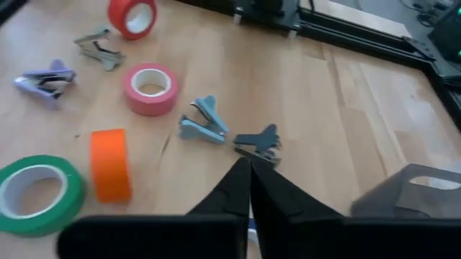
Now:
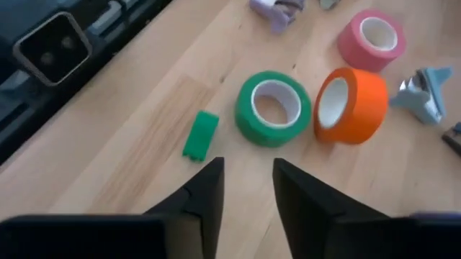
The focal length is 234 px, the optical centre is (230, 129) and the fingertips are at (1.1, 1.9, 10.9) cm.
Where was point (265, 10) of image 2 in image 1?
[30, 91]
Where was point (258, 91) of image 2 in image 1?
[12, 184]
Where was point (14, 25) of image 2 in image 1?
out of view
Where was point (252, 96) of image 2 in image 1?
[1, 194]
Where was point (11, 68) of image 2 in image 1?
out of view
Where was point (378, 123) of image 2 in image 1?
[128, 176]
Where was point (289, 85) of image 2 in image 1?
[48, 165]
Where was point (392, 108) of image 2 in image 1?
[189, 140]
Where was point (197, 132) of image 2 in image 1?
out of view
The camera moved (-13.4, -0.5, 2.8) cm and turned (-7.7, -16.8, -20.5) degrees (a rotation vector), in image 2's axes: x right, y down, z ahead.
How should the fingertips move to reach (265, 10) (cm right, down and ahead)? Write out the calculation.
Match in image 1: (30, 91)
Lens distortion: small
Corrected for the turn = (30, 91) rotated by (7.7, 16.8, 20.5) degrees = (147, 18)
Shift in x = 147 - 265 = -118 px
Pixels from centre = 147 - 230 = -83 px
Depth = (focal length * move right - pixels from centre * move ahead) / shift = (234 * (-13.4) - (-83) * 2.8) / (-118) = (-3135.6 - (-232.4)) / (-118) = -2903.2 / (-118) = 24.6 cm
Right of the camera = (x - centre x) * depth / focal length = (265 - 230) * 24.6 / 234 = 3.7 cm
Down from the camera = (y - centre y) * depth / focal length = (10 - 129) * 24.6 / 234 = -12.5 cm
Offset = (right, down, depth) - fingertips = (3.7, -12.5, 24.6) - (1.1, 1.9, 10.9) = (2.6, -14.4, 13.7) cm
Between the fingers? no
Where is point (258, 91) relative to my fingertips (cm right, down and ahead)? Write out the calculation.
Match in image 1: (12, 184)
Lens distortion: small
Corrected for the turn = (12, 184) rotated by (7.7, 16.8, 20.5) degrees = (115, 91)
Shift in x = 115 - 258 = -143 px
Pixels from centre = 115 - 230 = -115 px
Depth = (focal length * move right - pixels from centre * move ahead) / shift = (234 * (-13.4) - (-115) * 2.8) / (-143) = (-3135.6 - (-322)) / (-143) = -2813.6 / (-143) = 19.7 cm
Right of the camera = (x - centre x) * depth / focal length = (258 - 230) * 19.7 / 234 = 2.4 cm
Down from the camera = (y - centre y) * depth / focal length = (91 - 129) * 19.7 / 234 = -3.2 cm
Offset = (right, down, depth) - fingertips = (2.4, -3.2, 19.7) - (1.1, 1.9, 10.9) = (1.3, -5.1, 8.8) cm
Between the fingers? no
